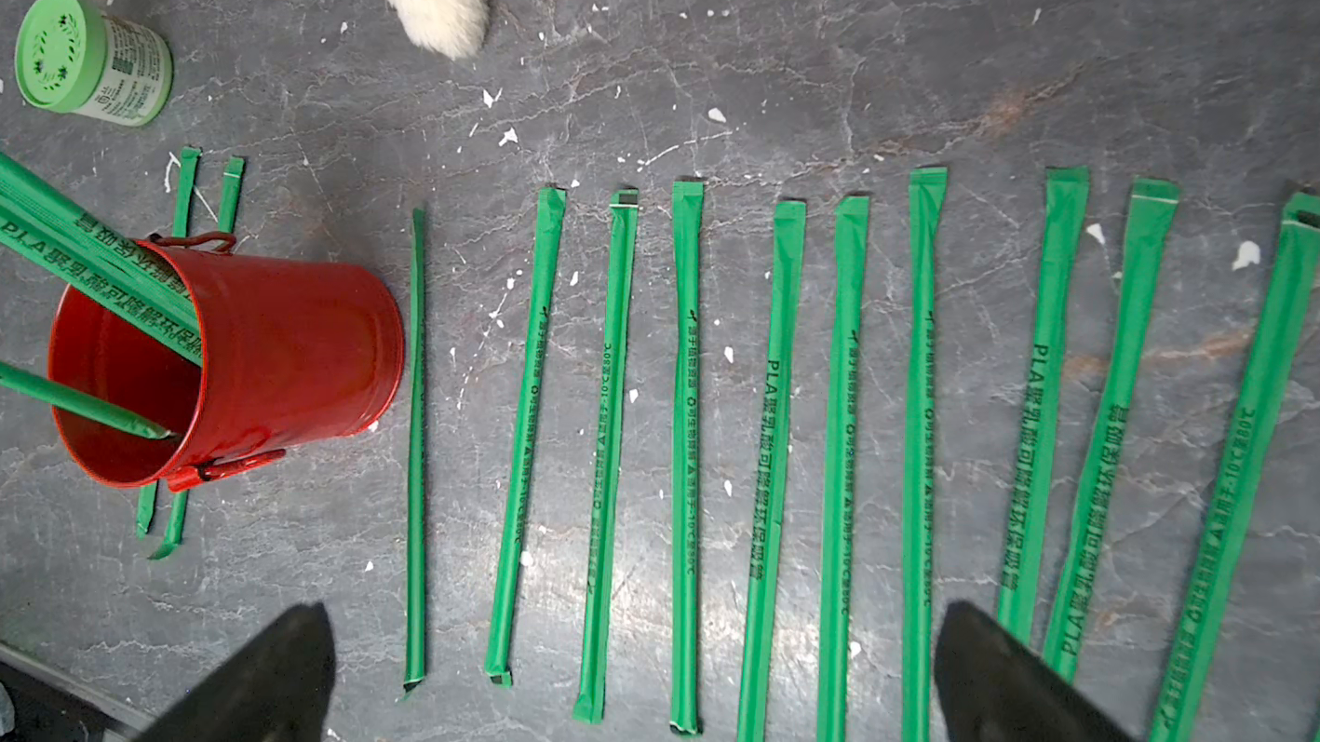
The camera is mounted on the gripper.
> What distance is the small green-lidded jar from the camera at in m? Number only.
0.371
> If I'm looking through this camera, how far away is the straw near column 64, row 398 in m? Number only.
0.244
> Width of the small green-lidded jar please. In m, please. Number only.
0.058
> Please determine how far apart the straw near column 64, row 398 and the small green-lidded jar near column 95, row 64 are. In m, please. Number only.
0.229
